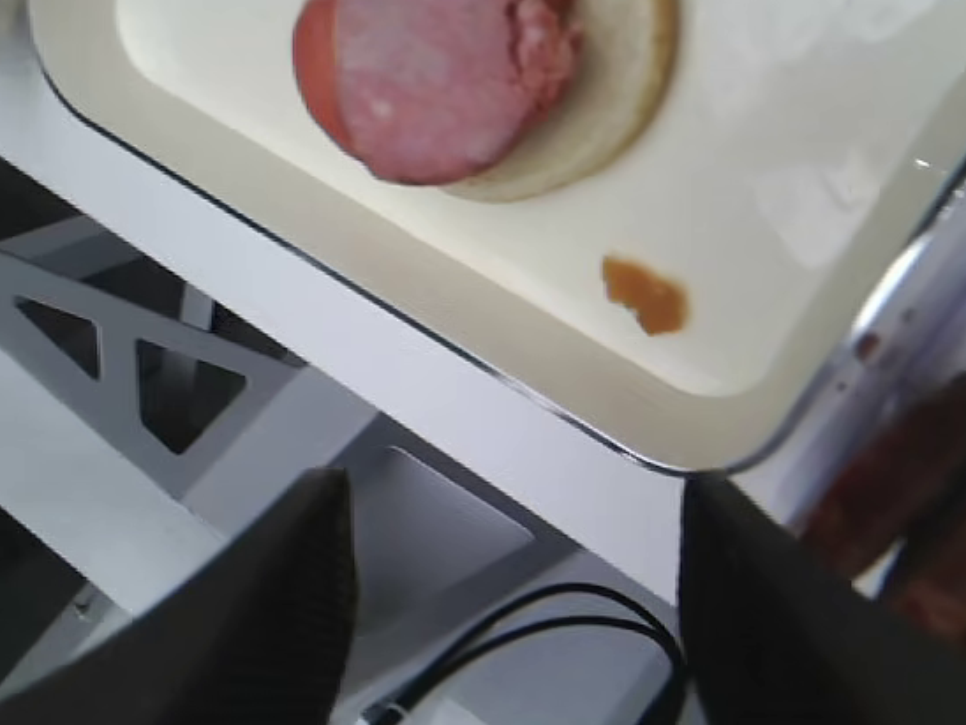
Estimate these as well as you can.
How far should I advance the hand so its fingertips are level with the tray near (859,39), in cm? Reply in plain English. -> In the pointing direction, the distance still to close between the jaws and the tray near (859,39) is 9 centimeters.
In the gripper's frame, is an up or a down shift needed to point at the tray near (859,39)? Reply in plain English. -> In the tool frame, the vertical direction toward the tray near (859,39) is up.
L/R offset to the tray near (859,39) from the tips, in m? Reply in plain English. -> For the fingers to line up with the tray near (859,39), the hand should shift 0.07 meters right.
